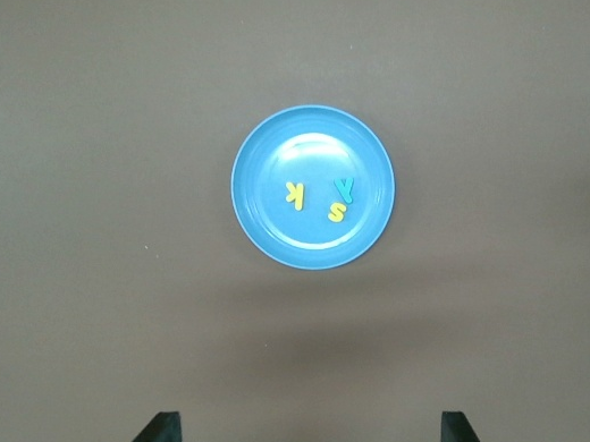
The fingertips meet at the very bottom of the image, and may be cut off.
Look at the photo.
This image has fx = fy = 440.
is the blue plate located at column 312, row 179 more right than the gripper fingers nope
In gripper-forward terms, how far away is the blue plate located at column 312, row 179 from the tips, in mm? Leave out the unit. 396
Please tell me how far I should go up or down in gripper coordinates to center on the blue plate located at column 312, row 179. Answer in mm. 122 up
